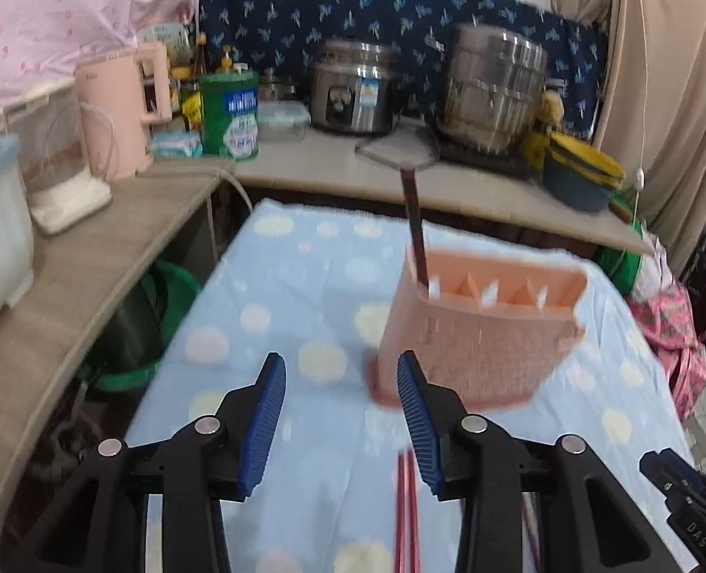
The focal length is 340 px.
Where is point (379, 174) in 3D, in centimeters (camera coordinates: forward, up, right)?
(68.4, 23.3, 5.7)

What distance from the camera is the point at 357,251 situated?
0.488 meters

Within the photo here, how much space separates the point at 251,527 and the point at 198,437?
0.210 m

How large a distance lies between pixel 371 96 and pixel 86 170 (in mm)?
678

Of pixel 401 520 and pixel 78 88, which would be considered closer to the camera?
pixel 401 520

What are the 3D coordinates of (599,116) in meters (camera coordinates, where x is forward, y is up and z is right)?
(0.844, 0.569, 0.862)

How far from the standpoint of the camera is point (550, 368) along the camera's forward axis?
0.945 ft

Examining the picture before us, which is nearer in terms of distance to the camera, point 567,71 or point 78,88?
point 78,88

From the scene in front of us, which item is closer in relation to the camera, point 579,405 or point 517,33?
point 579,405

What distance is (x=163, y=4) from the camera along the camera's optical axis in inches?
25.33

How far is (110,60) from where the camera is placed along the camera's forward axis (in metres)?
0.365

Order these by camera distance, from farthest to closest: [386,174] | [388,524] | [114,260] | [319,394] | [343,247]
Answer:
[386,174], [343,247], [114,260], [319,394], [388,524]

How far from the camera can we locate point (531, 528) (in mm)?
217

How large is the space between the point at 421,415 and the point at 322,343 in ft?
0.891

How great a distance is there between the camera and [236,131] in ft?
1.990

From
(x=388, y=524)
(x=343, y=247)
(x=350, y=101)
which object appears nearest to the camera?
(x=388, y=524)

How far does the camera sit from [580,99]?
830 millimetres

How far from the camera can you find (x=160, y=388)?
285 mm

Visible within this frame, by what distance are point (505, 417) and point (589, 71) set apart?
3.872 ft

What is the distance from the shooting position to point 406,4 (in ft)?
2.590

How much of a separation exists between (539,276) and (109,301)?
1.421 ft

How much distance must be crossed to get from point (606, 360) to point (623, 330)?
10.8cm

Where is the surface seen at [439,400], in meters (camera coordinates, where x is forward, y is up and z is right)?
(0.090, -0.032, 0.024)
